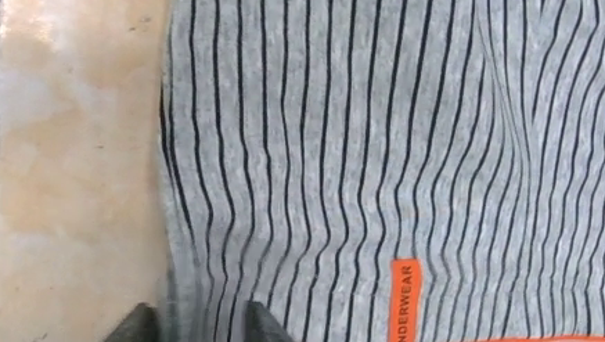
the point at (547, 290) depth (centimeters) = 21.0
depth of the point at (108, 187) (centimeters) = 14.1
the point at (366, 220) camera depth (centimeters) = 17.3
